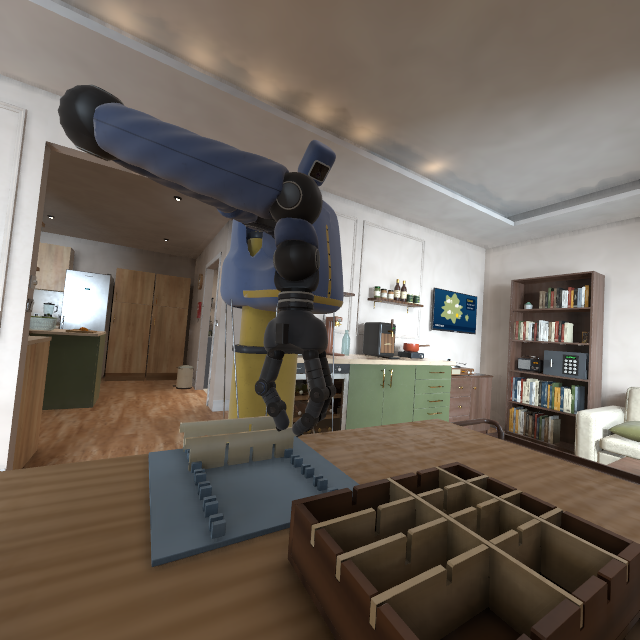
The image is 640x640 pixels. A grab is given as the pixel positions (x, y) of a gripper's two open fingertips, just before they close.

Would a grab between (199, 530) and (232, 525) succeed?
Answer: Yes

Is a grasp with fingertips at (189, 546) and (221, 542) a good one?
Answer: No

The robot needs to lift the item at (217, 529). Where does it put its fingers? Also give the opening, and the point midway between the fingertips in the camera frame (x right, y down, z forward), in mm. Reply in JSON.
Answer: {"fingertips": [[199, 533], [233, 526]], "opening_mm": 39, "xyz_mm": [-125, 254, 362]}

